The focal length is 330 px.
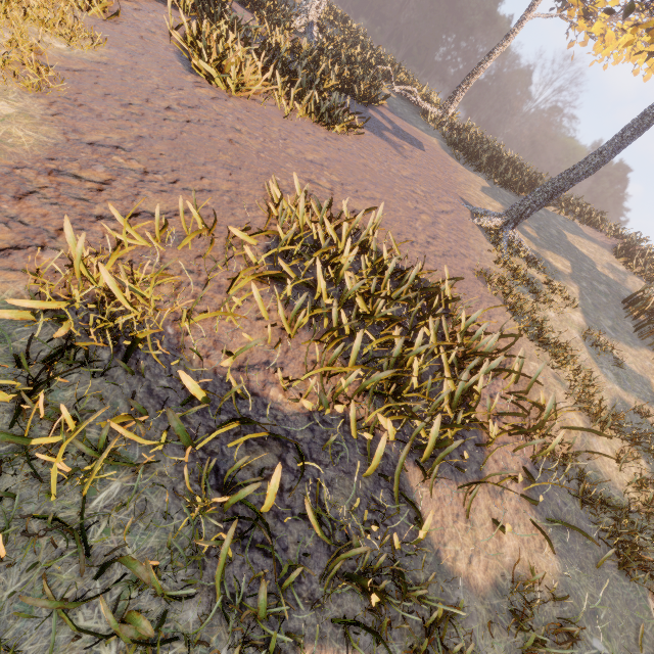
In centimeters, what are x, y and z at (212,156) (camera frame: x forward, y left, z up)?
(679, 239, 353)

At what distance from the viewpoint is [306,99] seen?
10602 mm

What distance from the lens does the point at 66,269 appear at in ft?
12.5

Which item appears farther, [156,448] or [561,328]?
[561,328]

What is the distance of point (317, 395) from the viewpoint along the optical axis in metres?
4.31

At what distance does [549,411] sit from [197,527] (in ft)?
19.0

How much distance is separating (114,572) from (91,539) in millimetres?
310

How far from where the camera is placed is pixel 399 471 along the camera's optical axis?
3.83 metres

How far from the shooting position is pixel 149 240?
183 inches

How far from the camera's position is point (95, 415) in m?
2.48

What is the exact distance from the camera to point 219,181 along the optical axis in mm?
6332

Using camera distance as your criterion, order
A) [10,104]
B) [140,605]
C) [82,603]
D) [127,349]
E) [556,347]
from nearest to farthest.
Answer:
[82,603]
[140,605]
[127,349]
[10,104]
[556,347]

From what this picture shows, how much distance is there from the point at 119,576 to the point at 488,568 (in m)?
3.92

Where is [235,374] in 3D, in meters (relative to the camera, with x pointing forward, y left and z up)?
(3.94, 1.10, -0.57)

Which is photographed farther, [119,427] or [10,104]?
[10,104]

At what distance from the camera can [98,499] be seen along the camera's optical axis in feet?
8.74

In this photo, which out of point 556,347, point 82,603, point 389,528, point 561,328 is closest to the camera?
point 82,603

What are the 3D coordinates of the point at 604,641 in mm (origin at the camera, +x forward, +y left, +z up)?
(3979, -3376, -3823)

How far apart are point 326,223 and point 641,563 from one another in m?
7.55

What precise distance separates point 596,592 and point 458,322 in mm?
4702

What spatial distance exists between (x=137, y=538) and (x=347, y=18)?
3887 centimetres

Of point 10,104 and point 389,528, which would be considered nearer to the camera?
point 389,528

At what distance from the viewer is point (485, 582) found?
12.4ft
